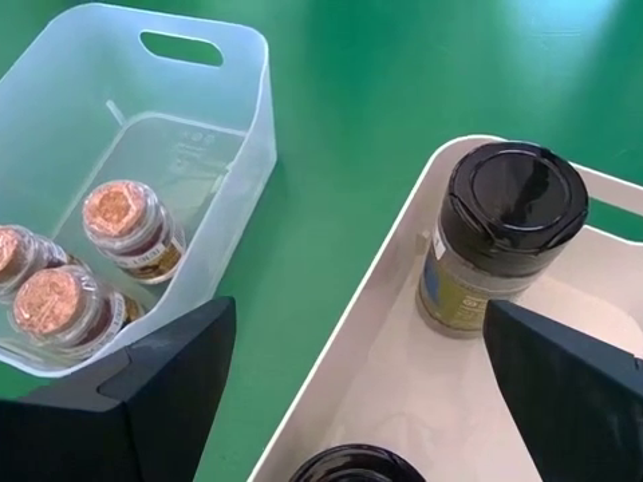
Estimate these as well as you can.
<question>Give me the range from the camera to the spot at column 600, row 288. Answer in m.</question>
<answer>Approx. 0.225 metres.</answer>
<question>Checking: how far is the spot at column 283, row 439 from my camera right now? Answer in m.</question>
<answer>Approx. 0.146 metres.</answer>
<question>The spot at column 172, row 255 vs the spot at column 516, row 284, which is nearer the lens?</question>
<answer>The spot at column 516, row 284.</answer>
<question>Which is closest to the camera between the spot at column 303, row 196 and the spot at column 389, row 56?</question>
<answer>The spot at column 303, row 196.</answer>
